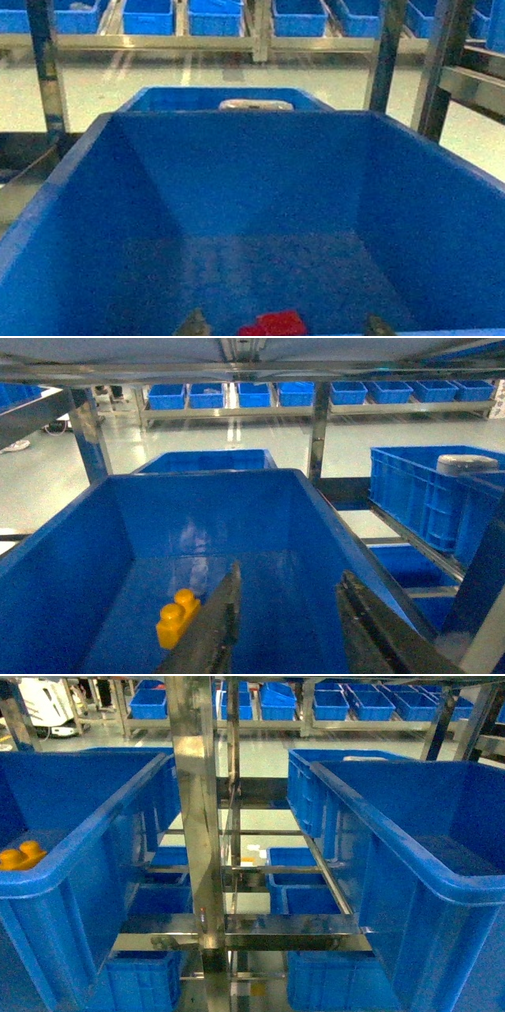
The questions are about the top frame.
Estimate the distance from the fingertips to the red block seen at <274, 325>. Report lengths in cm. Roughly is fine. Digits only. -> 36
